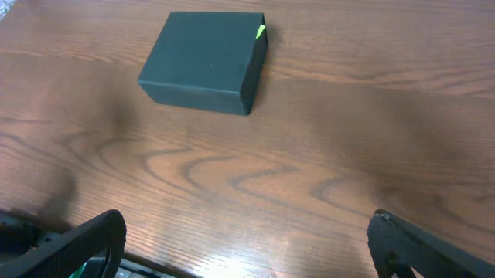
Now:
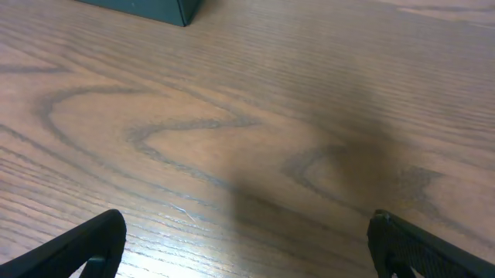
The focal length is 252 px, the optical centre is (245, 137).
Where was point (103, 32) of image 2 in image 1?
[204, 124]
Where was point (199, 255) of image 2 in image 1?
[273, 239]
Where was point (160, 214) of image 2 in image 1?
[251, 220]
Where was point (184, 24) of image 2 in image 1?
[246, 114]
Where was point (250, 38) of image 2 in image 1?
[284, 119]
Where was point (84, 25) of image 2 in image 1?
[193, 121]
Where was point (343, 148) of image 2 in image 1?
[342, 178]
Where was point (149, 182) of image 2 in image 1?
[244, 205]
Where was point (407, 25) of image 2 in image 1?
[378, 97]
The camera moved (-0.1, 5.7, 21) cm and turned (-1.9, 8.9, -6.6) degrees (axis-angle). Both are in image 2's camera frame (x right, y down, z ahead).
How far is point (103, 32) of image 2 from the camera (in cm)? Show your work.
Match in image 1: (204, 124)
Lens distortion: small
Without the rotation = (204, 124) rotated by (1.9, -8.9, 6.6) degrees = (165, 108)
Disparity in y = 108 - 32 = 76 px
Pixels from centre = 108 - 137 = -29 px
Depth = (focal length * move down - pixels from centre * move ahead) / disparity = (252 * 5.7 - (-29) * 21) / 76 = (1436.4 - (-609)) / 76 = 2045.4 / 76 = 26.9 cm
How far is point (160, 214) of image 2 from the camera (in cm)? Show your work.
Match in image 1: (251, 220)
Lens distortion: small
Without the rotation = (251, 220) rotated by (1.9, -8.9, 6.6) degrees = (203, 210)
Disparity in x = 203 - 160 = 43 px
Pixels from centre = 203 - 245 = -42 px
Depth = (focal length * move right - pixels from centre * move ahead) / disparity = (252 * (-0.1) - (-42) * 21) / 43 = (-25.2 - (-882)) / 43 = 856.8 / 43 = 19.9 cm
